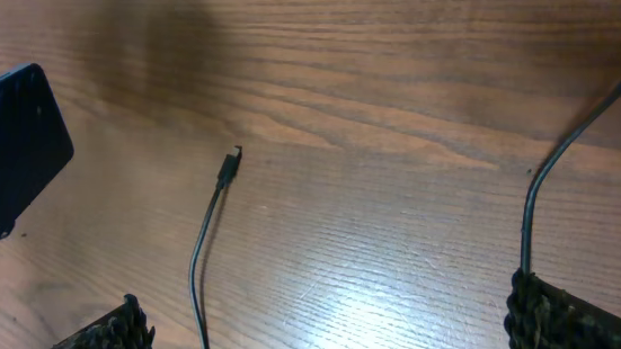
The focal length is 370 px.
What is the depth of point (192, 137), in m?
0.32
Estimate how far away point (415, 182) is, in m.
0.24
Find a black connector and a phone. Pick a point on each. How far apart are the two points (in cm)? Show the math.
Black connector: at (230, 168), depth ≈ 29.7 cm
Phone: at (15, 141), depth ≈ 23.2 cm
Difference in the image plane ≈ 12.4 cm
Depth difference = 29.7 - 23.2 = 6.5 cm
Total distance = √(difference in the image plane² + depth difference²) = √(12.4² + 6.5²) = 14.0 cm
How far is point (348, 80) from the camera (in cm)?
26.1
